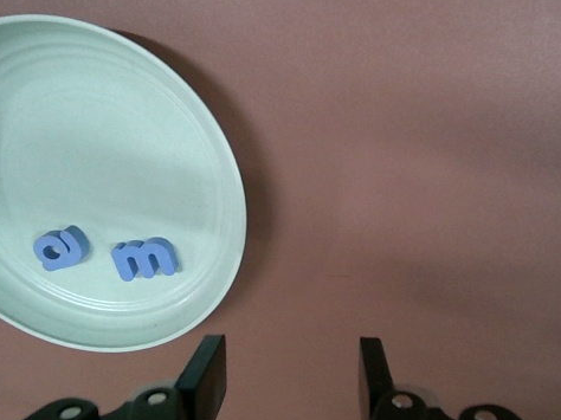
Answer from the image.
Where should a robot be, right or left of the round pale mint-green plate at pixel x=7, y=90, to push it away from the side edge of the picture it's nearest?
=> Left.
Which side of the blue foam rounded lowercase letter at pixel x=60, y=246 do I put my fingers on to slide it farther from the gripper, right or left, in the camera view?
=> Right.
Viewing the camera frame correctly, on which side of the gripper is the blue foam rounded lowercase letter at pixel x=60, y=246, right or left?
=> Left.
